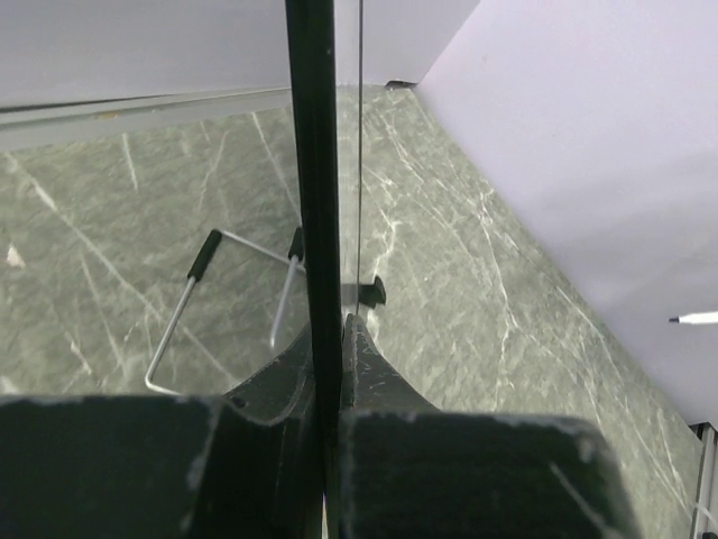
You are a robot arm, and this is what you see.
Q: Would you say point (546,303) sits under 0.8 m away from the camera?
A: yes
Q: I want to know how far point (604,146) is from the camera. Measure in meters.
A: approx. 0.613 m
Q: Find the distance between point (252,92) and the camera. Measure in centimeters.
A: approx. 52.2 cm
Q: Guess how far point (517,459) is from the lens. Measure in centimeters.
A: approx. 3.2 cm
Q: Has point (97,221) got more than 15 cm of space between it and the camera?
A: yes
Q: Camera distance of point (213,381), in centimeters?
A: approx. 33.3 cm
